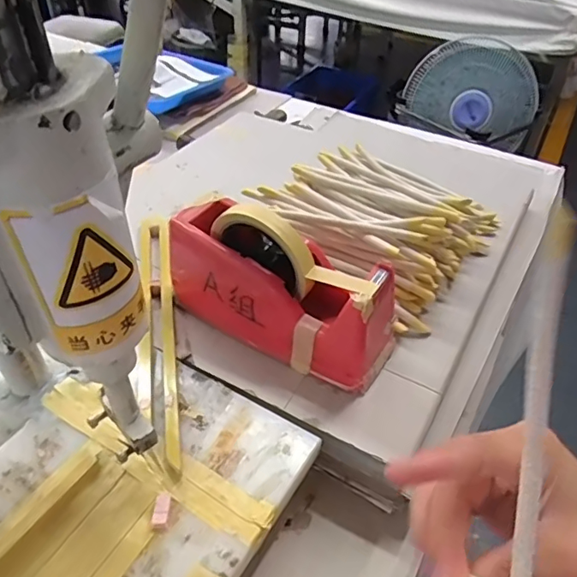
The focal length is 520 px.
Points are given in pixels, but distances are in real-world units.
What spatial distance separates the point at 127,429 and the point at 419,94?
151.7 centimetres

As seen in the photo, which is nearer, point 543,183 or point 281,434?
point 281,434

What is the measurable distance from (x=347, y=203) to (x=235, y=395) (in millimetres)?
236

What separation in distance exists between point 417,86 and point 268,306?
1.405 m

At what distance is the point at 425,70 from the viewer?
5.222 feet

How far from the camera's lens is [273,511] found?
354 millimetres

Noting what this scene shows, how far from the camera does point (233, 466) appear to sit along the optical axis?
377 millimetres

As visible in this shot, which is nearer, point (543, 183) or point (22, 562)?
point (22, 562)

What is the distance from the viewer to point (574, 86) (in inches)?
67.94

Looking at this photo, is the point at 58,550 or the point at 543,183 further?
the point at 543,183

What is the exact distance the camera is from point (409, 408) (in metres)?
0.415

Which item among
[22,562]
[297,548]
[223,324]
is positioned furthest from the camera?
[223,324]

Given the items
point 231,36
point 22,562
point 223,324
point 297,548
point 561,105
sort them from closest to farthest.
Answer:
point 22,562, point 297,548, point 223,324, point 561,105, point 231,36

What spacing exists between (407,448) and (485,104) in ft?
4.734

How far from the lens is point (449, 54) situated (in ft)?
5.230

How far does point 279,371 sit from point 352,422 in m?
0.076

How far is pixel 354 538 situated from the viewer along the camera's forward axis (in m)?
0.403

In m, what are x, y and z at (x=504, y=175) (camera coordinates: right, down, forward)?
(0.306, -0.160, 0.732)

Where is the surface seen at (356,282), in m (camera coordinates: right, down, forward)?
(0.051, -0.005, 0.387)

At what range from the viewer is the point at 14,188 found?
197mm

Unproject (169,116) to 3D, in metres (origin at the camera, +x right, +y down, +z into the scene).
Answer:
(-0.198, -0.285, 0.860)

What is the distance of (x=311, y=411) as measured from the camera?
1.351 feet

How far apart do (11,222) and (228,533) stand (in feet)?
0.795
